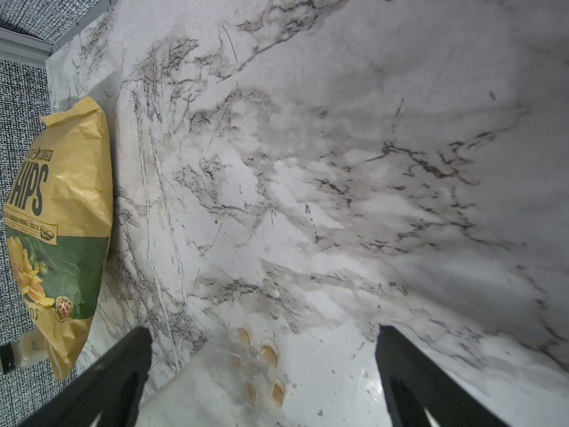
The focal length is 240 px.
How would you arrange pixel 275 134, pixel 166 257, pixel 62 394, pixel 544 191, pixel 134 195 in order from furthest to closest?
pixel 134 195 → pixel 166 257 → pixel 275 134 → pixel 544 191 → pixel 62 394

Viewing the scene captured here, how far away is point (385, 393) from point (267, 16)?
0.589 ft

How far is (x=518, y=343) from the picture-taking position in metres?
0.10

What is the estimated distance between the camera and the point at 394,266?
0.12 m

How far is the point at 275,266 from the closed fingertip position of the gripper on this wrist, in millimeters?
59

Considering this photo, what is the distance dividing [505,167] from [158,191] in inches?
9.44

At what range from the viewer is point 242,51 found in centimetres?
14.6

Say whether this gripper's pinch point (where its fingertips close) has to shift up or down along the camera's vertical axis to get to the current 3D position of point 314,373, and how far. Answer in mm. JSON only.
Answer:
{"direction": "down", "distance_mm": 41}

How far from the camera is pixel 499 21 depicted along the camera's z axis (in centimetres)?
8.6

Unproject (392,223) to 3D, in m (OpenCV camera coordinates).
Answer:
(0.048, 0.004, 0.113)

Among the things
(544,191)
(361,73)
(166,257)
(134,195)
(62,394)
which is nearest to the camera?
(62,394)

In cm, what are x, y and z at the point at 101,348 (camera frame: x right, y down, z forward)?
(-30.8, 21.1, 38.5)

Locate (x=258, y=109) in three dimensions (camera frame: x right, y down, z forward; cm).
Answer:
(-1.6, -6.0, 14.5)

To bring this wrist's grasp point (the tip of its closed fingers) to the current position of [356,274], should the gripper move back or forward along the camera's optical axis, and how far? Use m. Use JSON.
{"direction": "forward", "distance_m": 0.028}

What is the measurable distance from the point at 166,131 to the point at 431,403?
22.7 cm

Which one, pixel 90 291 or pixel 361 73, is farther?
pixel 90 291

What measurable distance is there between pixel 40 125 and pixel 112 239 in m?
0.36

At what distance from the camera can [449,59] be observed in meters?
0.09

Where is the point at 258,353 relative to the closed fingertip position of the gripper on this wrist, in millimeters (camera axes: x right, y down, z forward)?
(-13, 45, 77)

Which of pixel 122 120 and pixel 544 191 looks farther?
pixel 122 120

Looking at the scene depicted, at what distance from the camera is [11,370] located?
0.35 meters

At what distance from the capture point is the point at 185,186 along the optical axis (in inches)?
7.74

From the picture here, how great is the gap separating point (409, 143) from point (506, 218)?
42mm

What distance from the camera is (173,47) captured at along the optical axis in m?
0.18

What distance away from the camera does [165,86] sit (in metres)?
0.19

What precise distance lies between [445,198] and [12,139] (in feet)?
2.22

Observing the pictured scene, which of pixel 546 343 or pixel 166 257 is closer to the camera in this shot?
pixel 546 343
